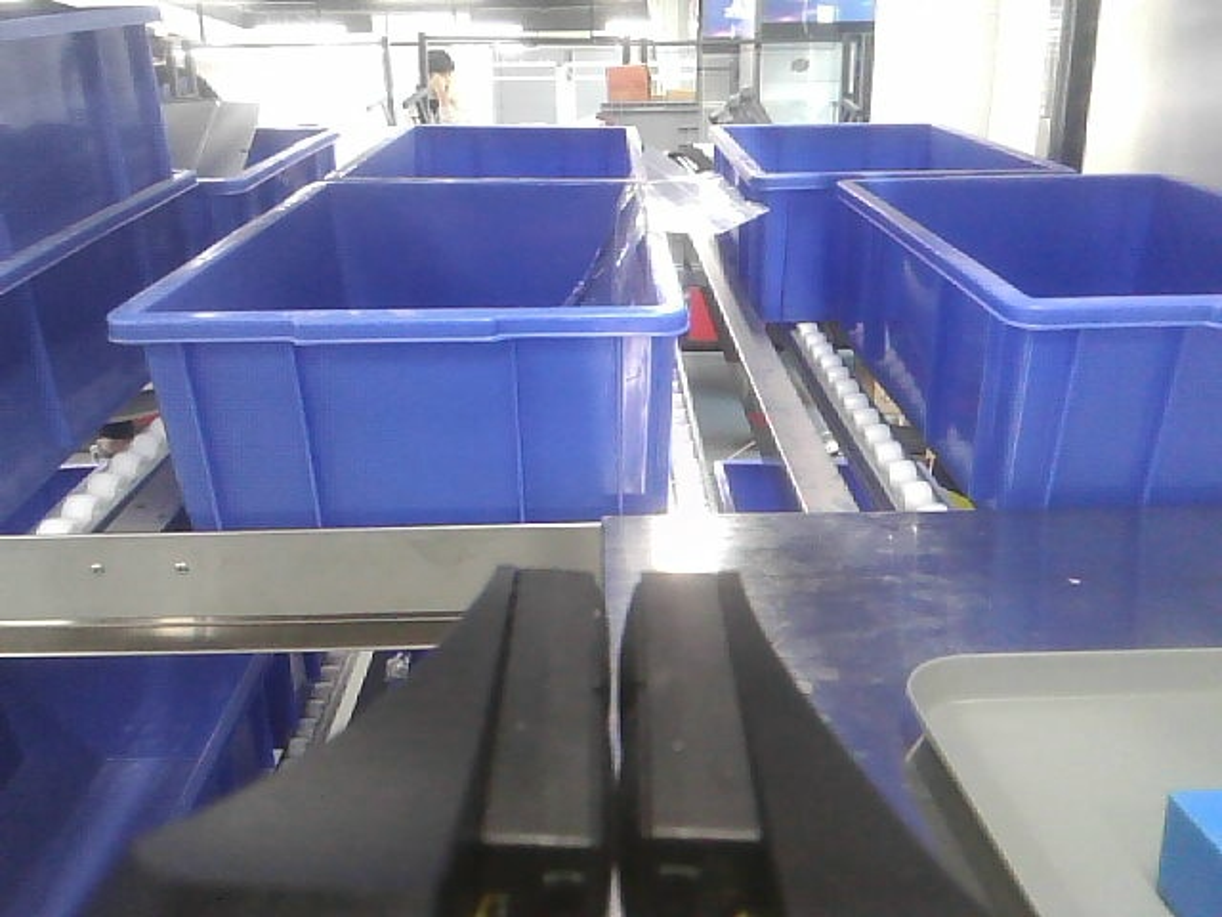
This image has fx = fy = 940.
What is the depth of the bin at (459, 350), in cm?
56.2
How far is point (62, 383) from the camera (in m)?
0.734
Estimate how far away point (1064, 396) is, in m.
0.581
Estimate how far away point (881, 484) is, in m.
0.722
